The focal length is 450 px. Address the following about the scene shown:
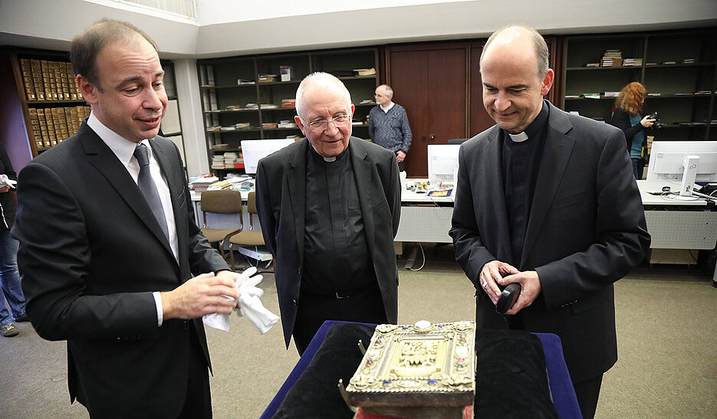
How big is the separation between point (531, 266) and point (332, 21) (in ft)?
17.6

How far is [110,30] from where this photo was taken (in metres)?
1.09

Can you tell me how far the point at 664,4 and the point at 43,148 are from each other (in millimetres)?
7355

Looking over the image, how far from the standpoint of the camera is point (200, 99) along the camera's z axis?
747 centimetres

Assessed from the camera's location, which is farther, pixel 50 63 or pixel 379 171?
pixel 50 63

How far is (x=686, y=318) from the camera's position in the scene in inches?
131

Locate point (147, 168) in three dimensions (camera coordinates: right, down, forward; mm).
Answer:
(-596, -115, 1266)

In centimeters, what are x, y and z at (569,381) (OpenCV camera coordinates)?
(56, 46, 119)

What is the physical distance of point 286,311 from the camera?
1.84m

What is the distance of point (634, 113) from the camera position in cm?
533

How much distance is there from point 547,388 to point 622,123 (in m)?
5.26

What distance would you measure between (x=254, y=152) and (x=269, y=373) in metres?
2.48

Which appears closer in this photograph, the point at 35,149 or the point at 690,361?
the point at 690,361

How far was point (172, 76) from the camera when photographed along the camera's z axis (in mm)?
7270

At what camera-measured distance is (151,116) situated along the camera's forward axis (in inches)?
45.6

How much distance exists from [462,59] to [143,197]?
244 inches

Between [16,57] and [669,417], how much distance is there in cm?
637

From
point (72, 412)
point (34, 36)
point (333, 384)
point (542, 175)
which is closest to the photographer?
point (333, 384)

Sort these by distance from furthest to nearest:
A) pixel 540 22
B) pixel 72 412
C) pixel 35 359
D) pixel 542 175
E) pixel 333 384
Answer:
pixel 540 22 → pixel 35 359 → pixel 72 412 → pixel 542 175 → pixel 333 384

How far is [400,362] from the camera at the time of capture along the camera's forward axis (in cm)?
103

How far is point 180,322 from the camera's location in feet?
4.23

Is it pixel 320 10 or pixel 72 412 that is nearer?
pixel 72 412

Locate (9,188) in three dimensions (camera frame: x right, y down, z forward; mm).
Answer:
(-2558, -157, 3283)
